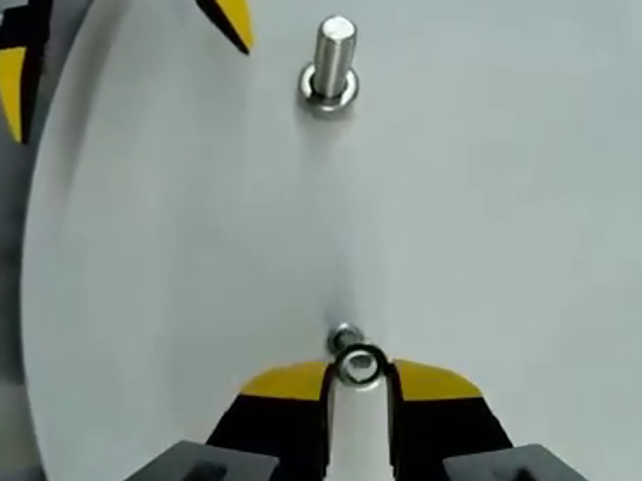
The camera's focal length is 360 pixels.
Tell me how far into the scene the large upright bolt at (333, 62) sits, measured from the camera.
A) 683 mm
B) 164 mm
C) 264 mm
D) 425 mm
B)

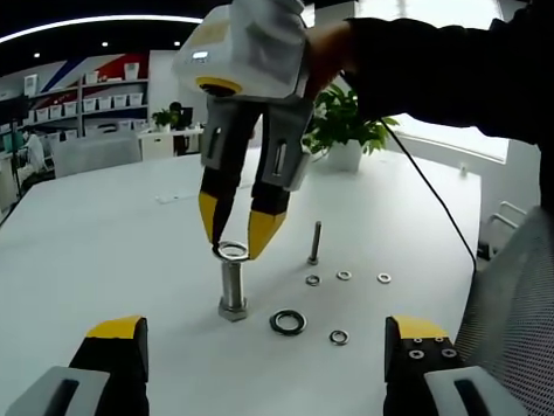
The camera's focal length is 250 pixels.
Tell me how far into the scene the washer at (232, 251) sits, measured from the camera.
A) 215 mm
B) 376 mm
A)

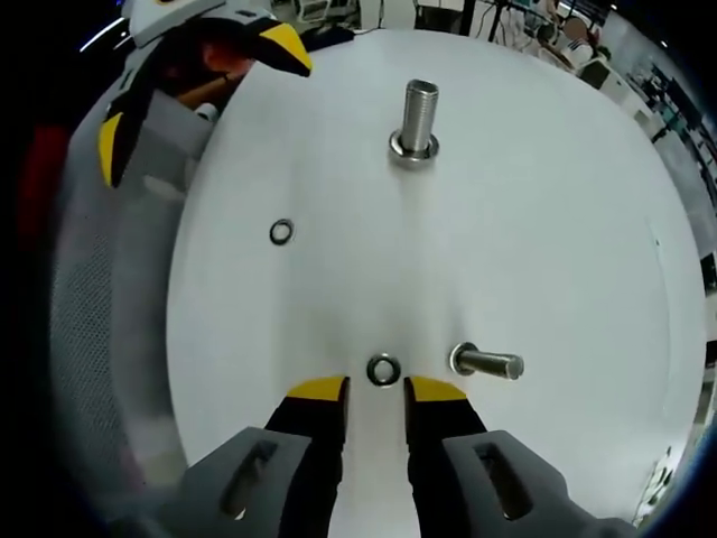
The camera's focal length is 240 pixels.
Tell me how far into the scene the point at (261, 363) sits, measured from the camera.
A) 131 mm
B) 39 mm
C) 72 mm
A)

